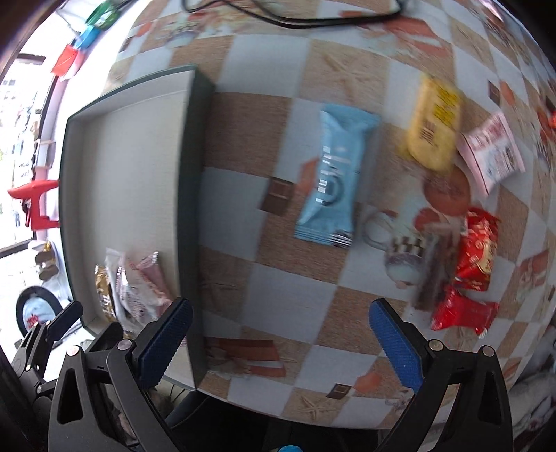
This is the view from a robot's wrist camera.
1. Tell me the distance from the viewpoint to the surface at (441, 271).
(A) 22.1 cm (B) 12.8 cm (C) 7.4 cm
(B) 12.8 cm
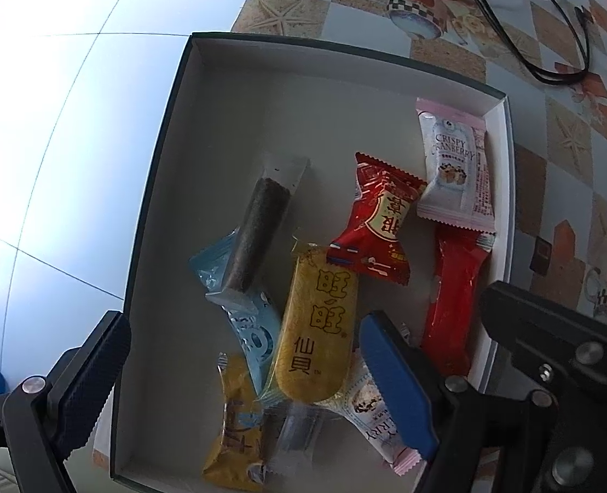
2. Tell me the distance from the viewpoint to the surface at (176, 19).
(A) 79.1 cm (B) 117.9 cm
(A) 79.1 cm
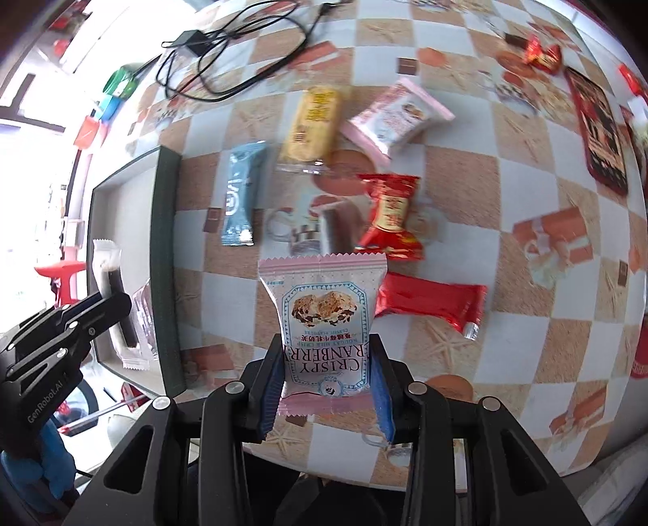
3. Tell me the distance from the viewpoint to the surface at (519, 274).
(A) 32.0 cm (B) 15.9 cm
(B) 15.9 cm
